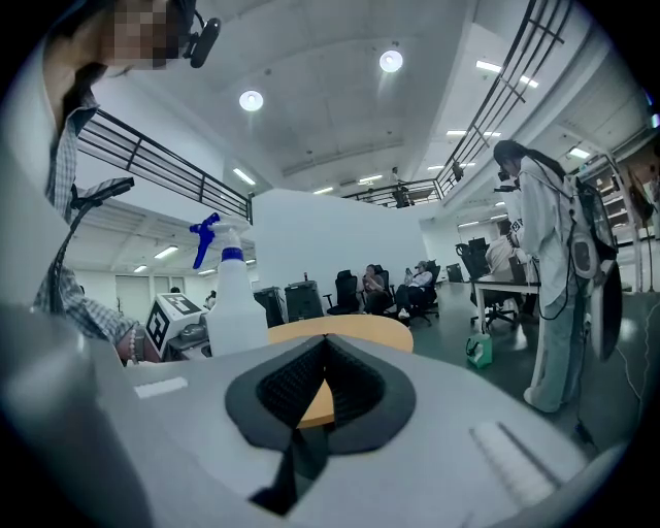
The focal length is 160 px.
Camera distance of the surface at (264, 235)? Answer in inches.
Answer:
It's about 129.8 in away.
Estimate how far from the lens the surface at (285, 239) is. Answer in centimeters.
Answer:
The camera is 317.6 cm from the surface at (285, 239).
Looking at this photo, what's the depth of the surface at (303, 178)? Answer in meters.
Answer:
Estimated at 5.561 m.
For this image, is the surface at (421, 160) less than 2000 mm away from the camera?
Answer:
No.
